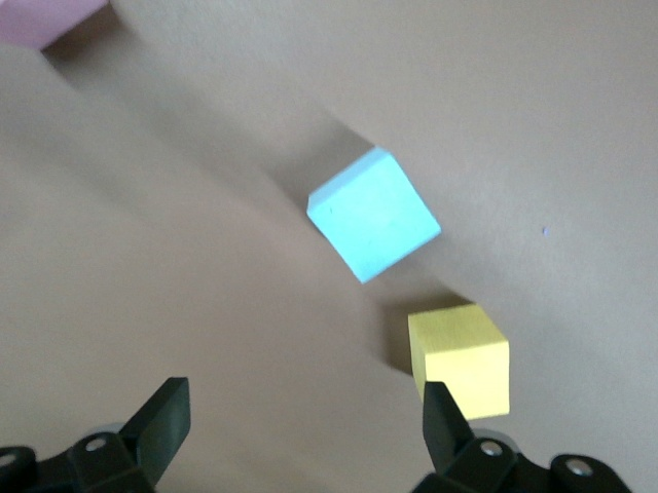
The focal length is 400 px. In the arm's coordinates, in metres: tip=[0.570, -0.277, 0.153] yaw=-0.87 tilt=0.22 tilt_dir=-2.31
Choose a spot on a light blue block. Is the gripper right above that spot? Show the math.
Light blue block: at (375, 216)
Going straight down, the gripper lands at: (313, 269)
Error right in the image ≈ 0.040 m
Error up in the image ≈ 0.055 m
Image right, in the arm's axes = (cos(yaw), sin(yaw)) = (cos(-0.87), sin(-0.87)) = (0.645, -0.764)
Image up, in the arm's axes = (-sin(yaw), cos(yaw)) = (0.764, 0.645)
Move = error right × image right + error up × image up = 0.040 × (0.645, -0.764) + 0.055 × (0.764, 0.645) = (0.068, 0.005) m
Target = tip + move = (0.570, -0.277) + (0.068, 0.005) = (0.638, -0.272) m
Length of the move = √(0.068² + 0.005²) = 0.068 m
Lined up (within 0.02 m)? 0.068 ≥ 0.02, so no
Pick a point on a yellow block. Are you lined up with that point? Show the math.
Yellow block: at (463, 359)
Going straight down, the gripper lands at: (313, 269)
Error right in the image ≈ 0.104 m
Error up in the image ≈ -0.049 m
Image right, in the arm's axes = (cos(yaw), sin(yaw)) = (cos(-0.87), sin(-0.87)) = (0.645, -0.764)
Image up, in the arm's axes = (-sin(yaw), cos(yaw)) = (0.764, 0.645)
Move = error right × image right + error up × image up = 0.104 × (0.645, -0.764) + (-0.049) × (0.764, 0.645) = (0.030, -0.111) m
Target = tip + move = (0.570, -0.277) + (0.030, -0.111) = (0.600, -0.388) m
Length of the move = √(0.030² + (-0.111)²) = 0.115 m
Lined up (within 0.02 m)? 0.115 ≥ 0.02, so no
